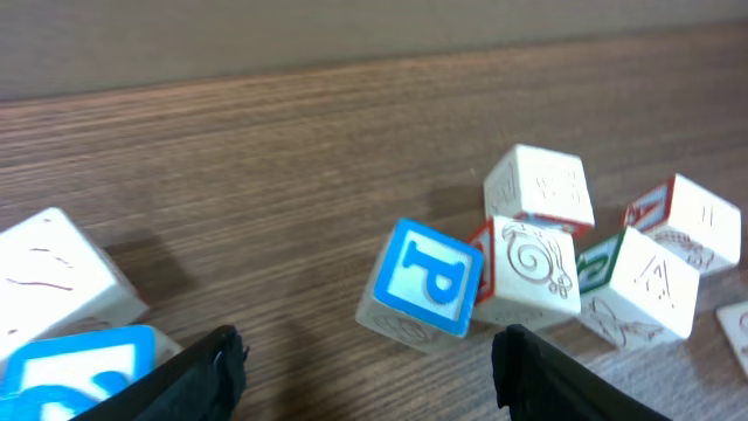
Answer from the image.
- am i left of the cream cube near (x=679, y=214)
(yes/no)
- yes
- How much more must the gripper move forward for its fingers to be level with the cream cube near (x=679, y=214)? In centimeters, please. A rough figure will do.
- Looks like 7 cm.
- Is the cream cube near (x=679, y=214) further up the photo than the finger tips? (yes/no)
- Yes.
